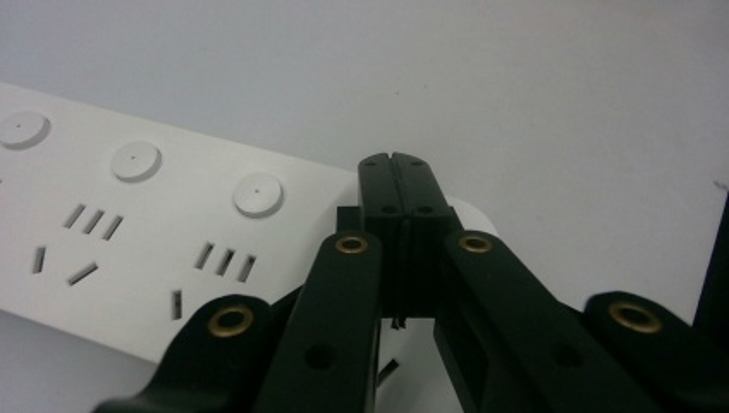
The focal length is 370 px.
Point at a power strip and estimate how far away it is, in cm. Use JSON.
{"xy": [160, 219], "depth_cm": 10.7}
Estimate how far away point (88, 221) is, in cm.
10.6
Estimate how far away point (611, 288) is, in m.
0.128
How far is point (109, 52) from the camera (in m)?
0.186
